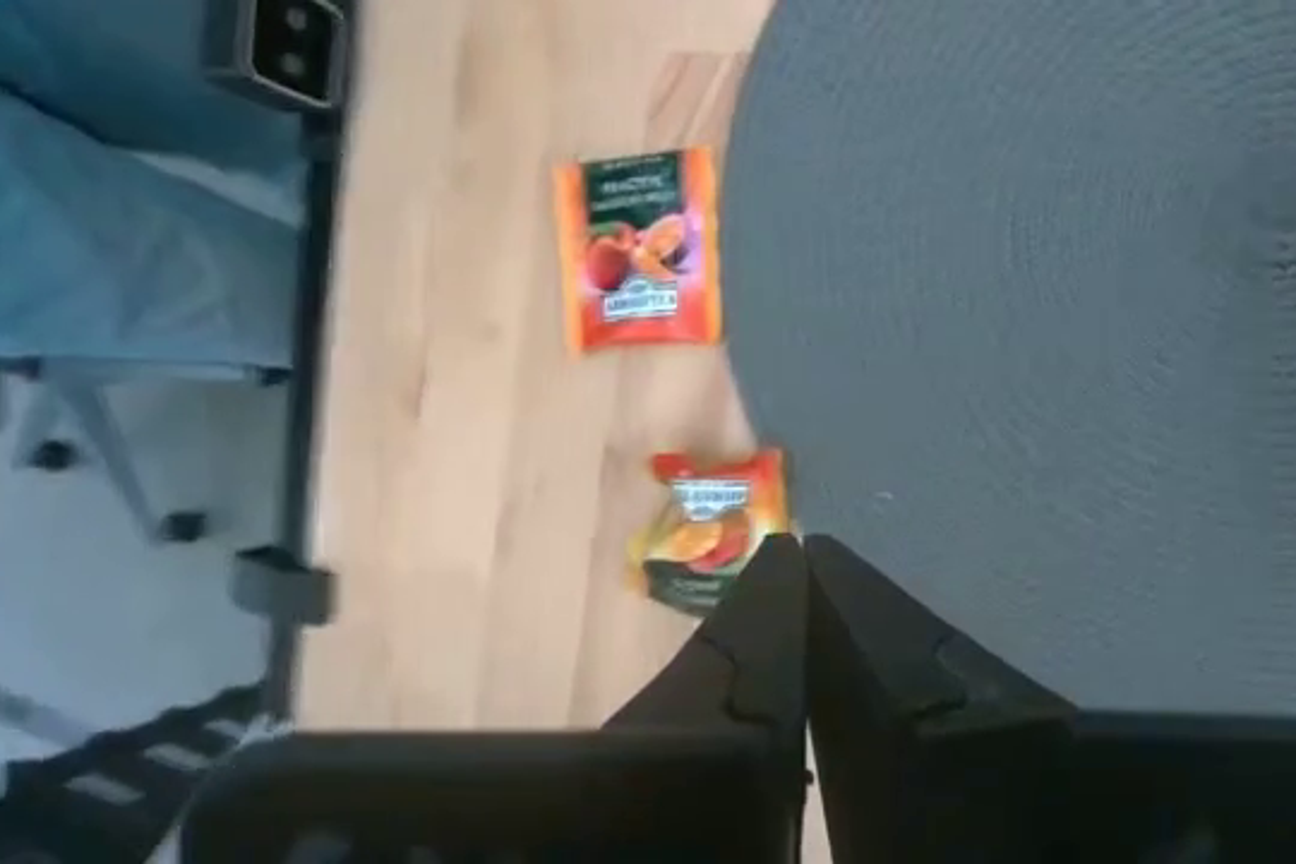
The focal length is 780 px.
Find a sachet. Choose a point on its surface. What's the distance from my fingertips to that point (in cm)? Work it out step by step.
Where the fingertips would meet: at (803, 569), depth ≈ 10.9 cm
Sachet: at (714, 526), depth ≈ 29.1 cm
Ahead = object depth − fingertip depth = 29.1 − 10.9 = 18.2 cm
Right of the fingertips ≈ -1.6 cm
Down from the fingertips ≈ 1.5 cm
Total distance = √(ahead² + right² + down²) = √(18.2² + (-1.6)² + 1.5²) = 18.3 cm
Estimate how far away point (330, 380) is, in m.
0.36
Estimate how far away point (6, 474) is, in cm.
162.5
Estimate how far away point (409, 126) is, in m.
0.34
